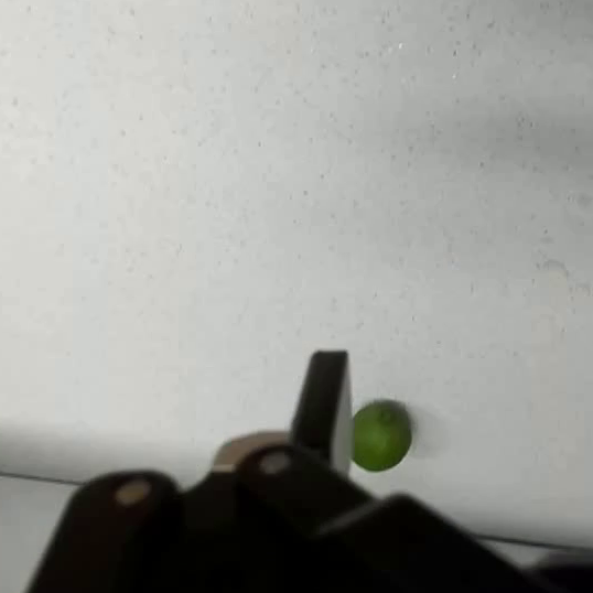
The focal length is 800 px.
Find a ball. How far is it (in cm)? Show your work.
Position in the image: (380, 437)
Opposite edges: (383, 399), (383, 471)
Size in the image = 471 - 399 = 72 px
Actual size ~ 6.5 cm
Depth = focal length * actual size / size in the image = 800 * 6.5 / 72 = 72.2 cm
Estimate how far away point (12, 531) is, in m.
0.781
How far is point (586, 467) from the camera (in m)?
0.756
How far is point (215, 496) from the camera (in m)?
0.115
